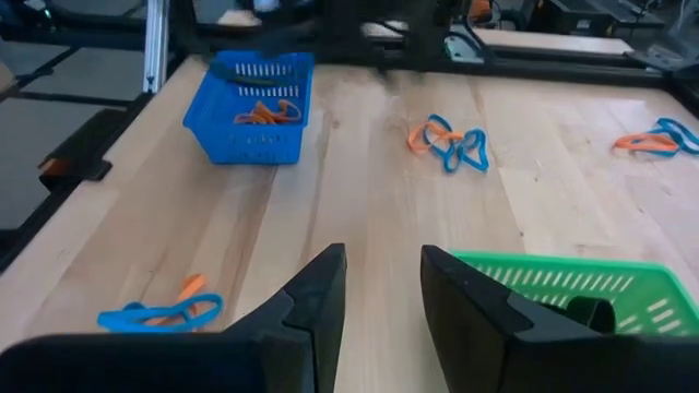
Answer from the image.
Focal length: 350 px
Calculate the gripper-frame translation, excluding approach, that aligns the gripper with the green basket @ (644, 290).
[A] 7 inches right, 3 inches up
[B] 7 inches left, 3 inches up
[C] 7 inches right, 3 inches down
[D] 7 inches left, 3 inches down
C
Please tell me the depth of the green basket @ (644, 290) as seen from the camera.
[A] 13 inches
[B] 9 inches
B
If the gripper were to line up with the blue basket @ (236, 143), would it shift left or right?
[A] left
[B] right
A
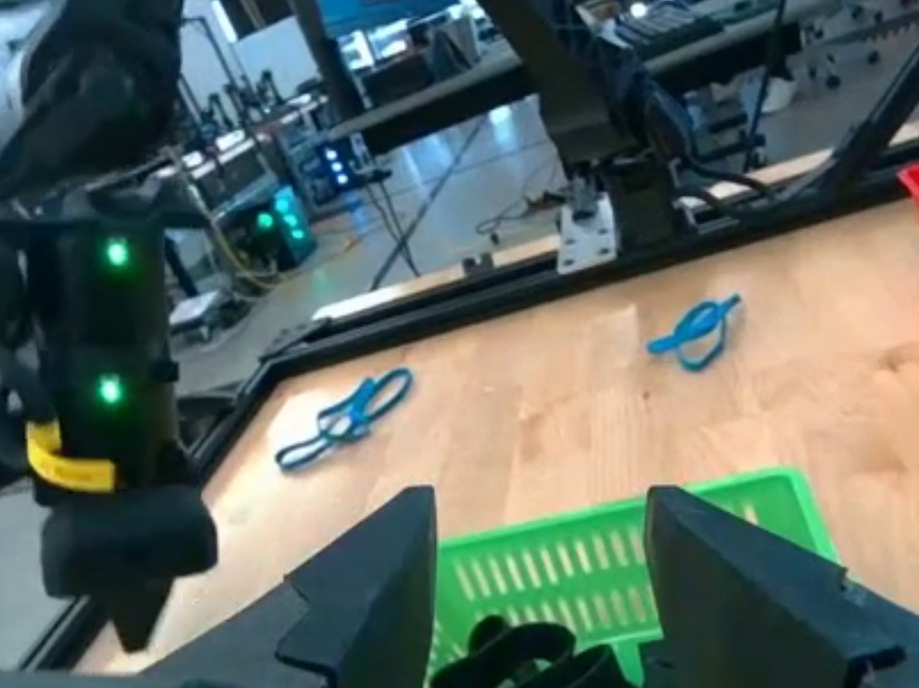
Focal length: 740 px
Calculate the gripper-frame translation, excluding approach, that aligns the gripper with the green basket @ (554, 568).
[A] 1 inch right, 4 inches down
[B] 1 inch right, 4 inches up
A
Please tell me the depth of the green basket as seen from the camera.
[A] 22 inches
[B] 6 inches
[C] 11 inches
C
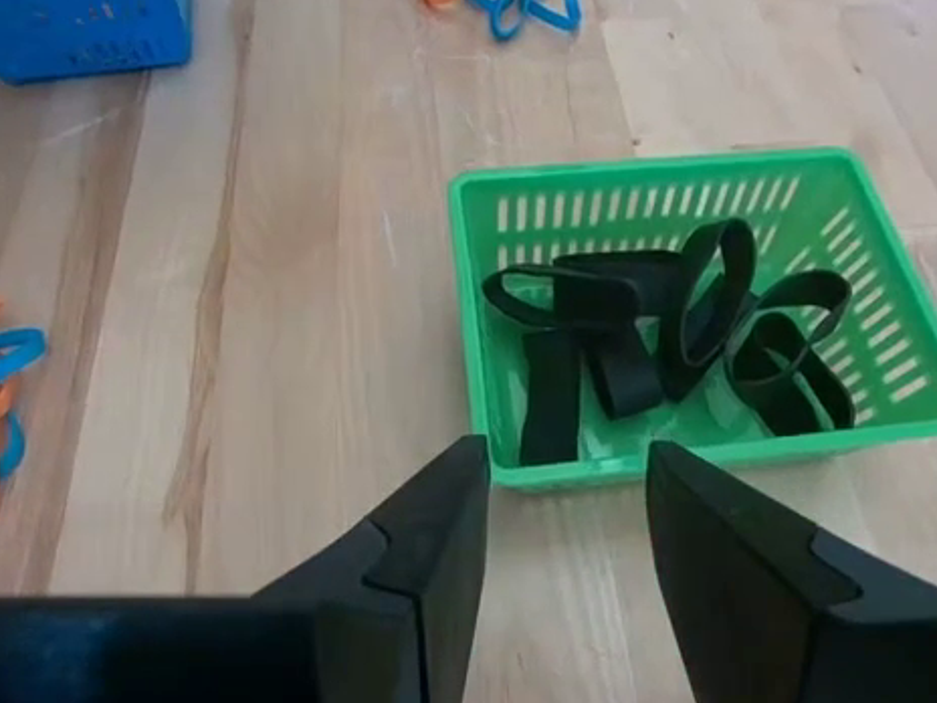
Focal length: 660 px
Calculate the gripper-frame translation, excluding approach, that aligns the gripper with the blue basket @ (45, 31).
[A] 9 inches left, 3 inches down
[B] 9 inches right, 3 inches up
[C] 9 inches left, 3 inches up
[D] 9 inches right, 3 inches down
C
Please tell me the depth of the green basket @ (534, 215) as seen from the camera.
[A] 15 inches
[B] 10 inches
B
